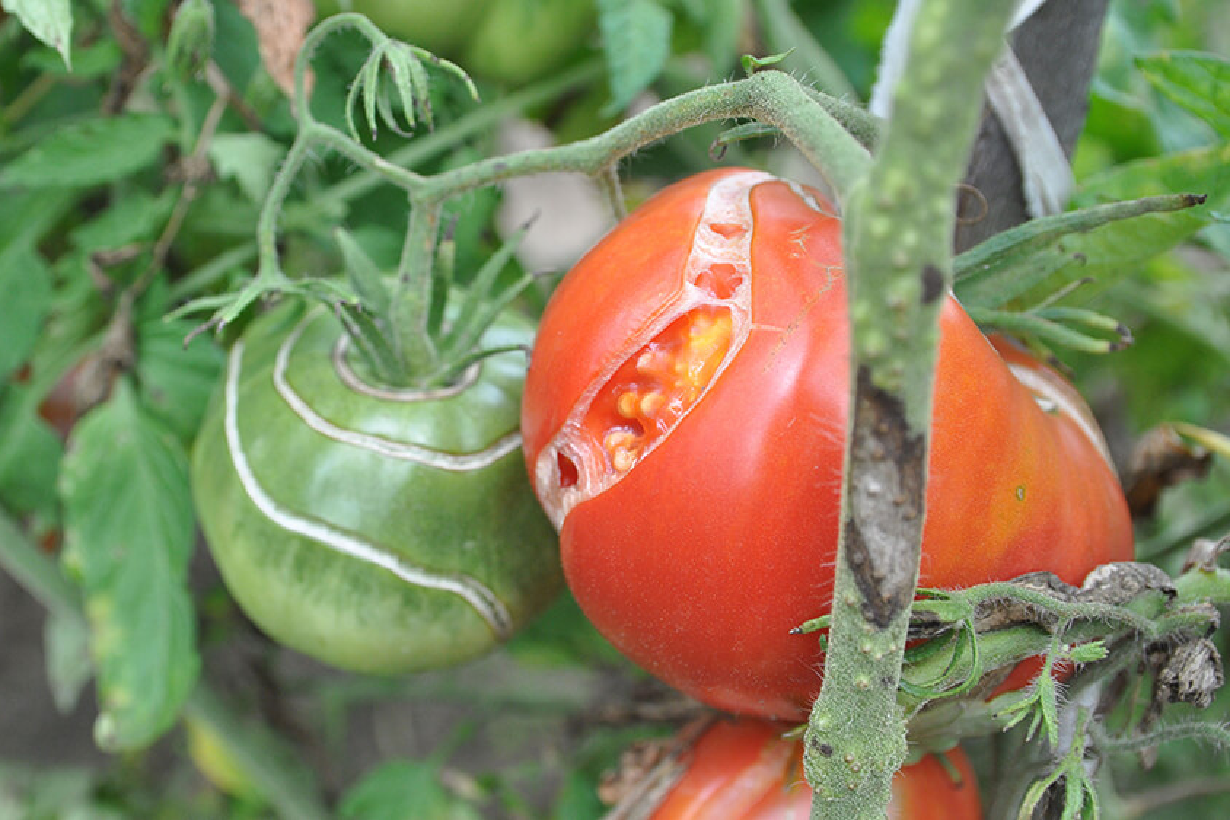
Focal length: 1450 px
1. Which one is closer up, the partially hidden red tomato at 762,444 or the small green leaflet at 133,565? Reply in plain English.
The nearer to the camera, of the partially hidden red tomato at 762,444 and the small green leaflet at 133,565, is the partially hidden red tomato.
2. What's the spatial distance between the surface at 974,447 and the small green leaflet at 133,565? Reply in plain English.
The 3D distance between the surface at 974,447 and the small green leaflet at 133,565 comes to 0.177 m.
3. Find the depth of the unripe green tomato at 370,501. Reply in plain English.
From the viewpoint of this photo, the unripe green tomato at 370,501 is 0.249 m away.
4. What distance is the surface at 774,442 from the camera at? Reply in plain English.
The z-distance from the camera to the surface at 774,442 is 0.202 m.
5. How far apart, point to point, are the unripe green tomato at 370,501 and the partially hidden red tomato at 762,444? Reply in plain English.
Between the unripe green tomato at 370,501 and the partially hidden red tomato at 762,444, the distance is 0.076 m.
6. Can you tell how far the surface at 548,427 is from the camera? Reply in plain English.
The distance from the camera to the surface at 548,427 comes out to 0.225 m.
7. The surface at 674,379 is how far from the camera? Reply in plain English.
The distance from the camera to the surface at 674,379 is 0.214 m.
